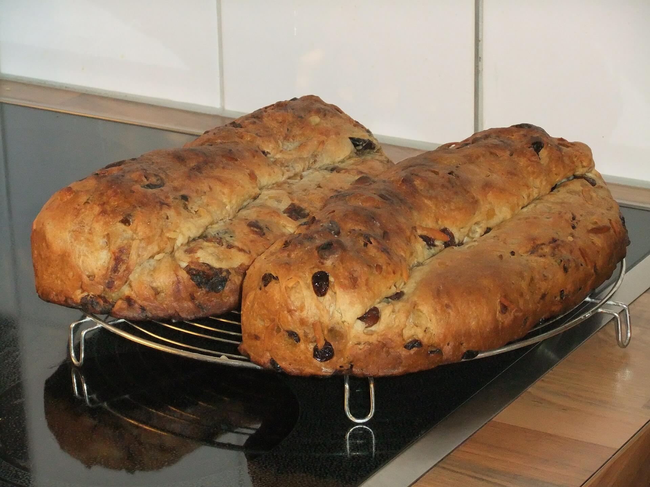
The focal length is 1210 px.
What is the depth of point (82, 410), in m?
0.625
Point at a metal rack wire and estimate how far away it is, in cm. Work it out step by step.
Position in the image: (229, 333)
Edge pixels: (69, 345), (627, 322)
Span in pixels = √((627 − 69)² + (345 − 322)²) = 558 px
True span ≈ 31.3 cm
Distance from the camera = focal length × true span / span in pixels = 1210 × 31.3 / 558 = 67.9 cm
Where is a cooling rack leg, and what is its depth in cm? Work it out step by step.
Position in the image: (82, 340)
Edge pixels: (74, 364), (86, 316)
Span in pixels = √((86 − 74)² + (364 − 316)²) = 49 px
True span ≈ 2.7 cm
Distance from the camera = focal length × true span / span in pixels = 1210 × 2.7 / 49 = 66.7 cm
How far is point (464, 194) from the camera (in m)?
0.663
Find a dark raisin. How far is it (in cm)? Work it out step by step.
Position in the image: (208, 276)
Edge pixels: (185, 268), (227, 283)
Span in pixels = √((227 − 185)² + (283 − 268)²) = 45 px
True span ≈ 2.4 cm
Distance from the camera = focal length × true span / span in pixels = 1210 × 2.4 / 45 = 64.5 cm
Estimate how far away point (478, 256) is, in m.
0.628
